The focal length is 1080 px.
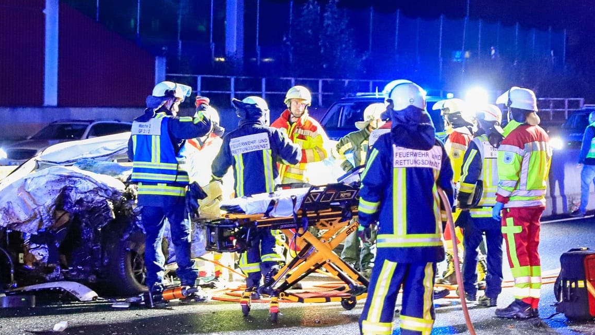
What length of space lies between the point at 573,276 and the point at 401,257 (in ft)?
8.24

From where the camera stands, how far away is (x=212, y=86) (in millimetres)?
35977

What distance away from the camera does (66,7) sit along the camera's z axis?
34.7 metres

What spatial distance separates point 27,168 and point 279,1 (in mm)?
44453

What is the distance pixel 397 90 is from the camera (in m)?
6.84

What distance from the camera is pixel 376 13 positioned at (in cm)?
4931

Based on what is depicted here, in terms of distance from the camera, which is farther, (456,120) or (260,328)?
(456,120)

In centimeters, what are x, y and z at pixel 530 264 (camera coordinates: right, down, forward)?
(191, 79, 887)

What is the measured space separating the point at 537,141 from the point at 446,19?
43.8m

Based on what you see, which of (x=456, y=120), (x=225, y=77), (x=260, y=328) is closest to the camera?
(x=260, y=328)

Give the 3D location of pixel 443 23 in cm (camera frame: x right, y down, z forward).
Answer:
(702, -692, 5203)

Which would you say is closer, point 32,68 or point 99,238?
point 99,238

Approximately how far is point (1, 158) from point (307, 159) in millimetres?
7663

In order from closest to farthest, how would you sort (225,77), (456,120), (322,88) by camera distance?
1. (456,120)
2. (225,77)
3. (322,88)

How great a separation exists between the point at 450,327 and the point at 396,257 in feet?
6.21

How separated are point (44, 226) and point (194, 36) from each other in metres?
35.1

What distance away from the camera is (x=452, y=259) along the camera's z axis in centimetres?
1054

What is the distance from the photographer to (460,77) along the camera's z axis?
163 ft

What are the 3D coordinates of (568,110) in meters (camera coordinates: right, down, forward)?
(11.34, -2.37, 45.34)

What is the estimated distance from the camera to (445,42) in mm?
52375

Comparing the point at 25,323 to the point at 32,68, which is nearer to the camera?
the point at 25,323

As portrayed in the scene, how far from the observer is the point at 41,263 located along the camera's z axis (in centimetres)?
949

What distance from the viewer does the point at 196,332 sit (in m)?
8.08
